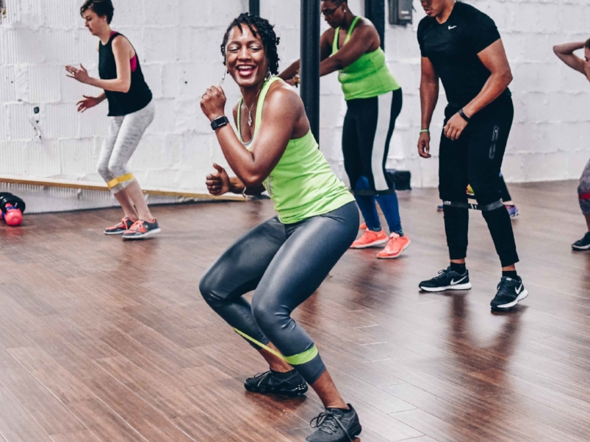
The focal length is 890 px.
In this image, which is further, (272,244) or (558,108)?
(558,108)

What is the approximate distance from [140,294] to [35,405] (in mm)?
1528

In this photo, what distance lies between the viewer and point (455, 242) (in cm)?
438

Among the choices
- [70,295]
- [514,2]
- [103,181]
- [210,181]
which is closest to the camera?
[210,181]

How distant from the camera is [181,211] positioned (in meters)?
7.05

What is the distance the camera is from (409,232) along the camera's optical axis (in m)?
6.10

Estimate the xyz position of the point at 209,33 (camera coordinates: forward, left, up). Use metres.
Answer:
(7.31, 0.70, 1.54)

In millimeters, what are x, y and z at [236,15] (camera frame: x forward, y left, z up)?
(7364, 480, 1704)

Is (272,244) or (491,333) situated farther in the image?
(491,333)

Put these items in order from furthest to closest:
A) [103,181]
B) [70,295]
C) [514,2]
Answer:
1. [514,2]
2. [103,181]
3. [70,295]

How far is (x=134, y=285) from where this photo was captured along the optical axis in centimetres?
458

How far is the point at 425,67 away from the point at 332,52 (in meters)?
1.03

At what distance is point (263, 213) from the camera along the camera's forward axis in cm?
686

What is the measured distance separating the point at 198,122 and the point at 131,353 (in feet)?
13.7

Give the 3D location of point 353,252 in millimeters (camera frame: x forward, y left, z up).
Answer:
(5445, -355, -191)

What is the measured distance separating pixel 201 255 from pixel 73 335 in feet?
5.67

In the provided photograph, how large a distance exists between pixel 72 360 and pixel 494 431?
5.25 feet

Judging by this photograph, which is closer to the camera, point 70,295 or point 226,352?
point 226,352

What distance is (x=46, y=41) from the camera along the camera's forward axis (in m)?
6.76

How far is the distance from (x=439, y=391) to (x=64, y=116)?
471cm

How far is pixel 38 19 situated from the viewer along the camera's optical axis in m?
6.72

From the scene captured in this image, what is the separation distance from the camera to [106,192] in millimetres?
7137

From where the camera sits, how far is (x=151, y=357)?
340 centimetres
